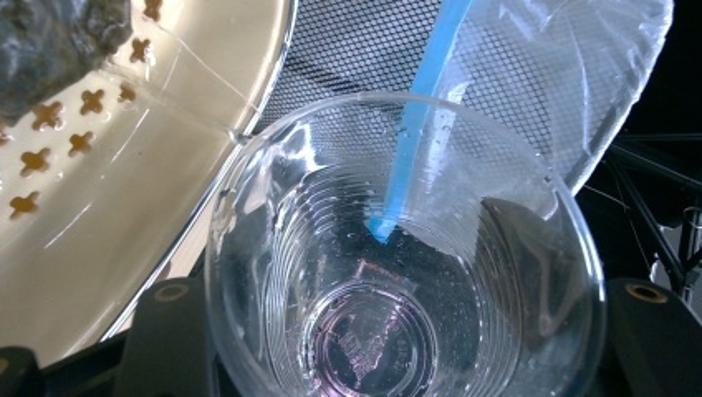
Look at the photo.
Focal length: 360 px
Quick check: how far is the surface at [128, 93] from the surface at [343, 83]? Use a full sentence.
distance from the surface at [128, 93] to the surface at [343, 83] is roughly 13.2 cm
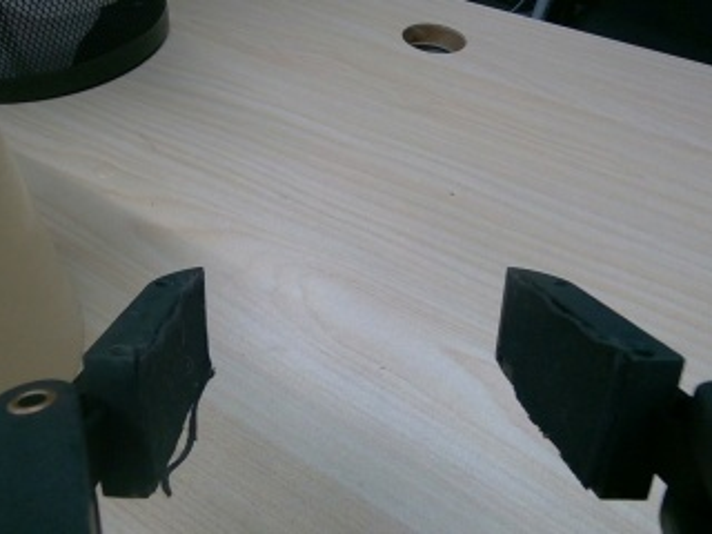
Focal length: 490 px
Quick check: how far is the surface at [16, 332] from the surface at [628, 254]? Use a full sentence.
distance from the surface at [16, 332] to the surface at [628, 254] is roughly 26.5 cm
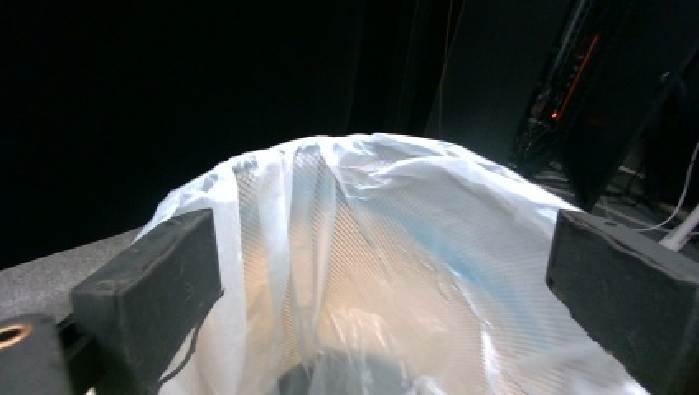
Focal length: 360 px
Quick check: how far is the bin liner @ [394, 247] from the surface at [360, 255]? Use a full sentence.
distance from the bin liner @ [394, 247] to the surface at [360, 255] is roughly 3.0 cm
